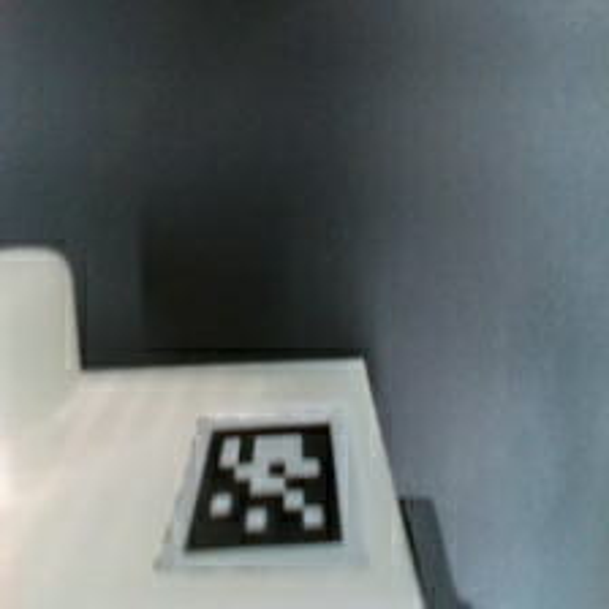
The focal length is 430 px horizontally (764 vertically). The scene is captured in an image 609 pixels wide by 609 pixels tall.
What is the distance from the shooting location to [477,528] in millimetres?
95

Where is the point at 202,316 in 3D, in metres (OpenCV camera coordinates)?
(-0.021, 0.002, 0.086)

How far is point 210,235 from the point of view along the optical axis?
84mm

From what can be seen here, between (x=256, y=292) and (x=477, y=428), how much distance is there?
0.05m

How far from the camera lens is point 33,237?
0.271 feet

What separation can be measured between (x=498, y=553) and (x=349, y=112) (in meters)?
0.06

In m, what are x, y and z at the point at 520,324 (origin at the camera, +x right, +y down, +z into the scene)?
(0.043, 0.003, 0.088)

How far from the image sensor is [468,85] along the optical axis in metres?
0.08

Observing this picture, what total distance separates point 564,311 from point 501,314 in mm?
13

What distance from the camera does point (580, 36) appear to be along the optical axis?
0.264 ft

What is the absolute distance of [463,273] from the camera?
0.09 metres

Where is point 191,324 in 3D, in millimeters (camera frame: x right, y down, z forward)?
(-23, 3, 86)

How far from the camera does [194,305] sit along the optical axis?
0.281 feet

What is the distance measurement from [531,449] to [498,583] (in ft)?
0.06

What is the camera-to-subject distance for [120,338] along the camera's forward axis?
0.09 metres

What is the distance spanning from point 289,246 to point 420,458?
3.8 centimetres

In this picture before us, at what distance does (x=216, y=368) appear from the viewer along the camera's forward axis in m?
0.09
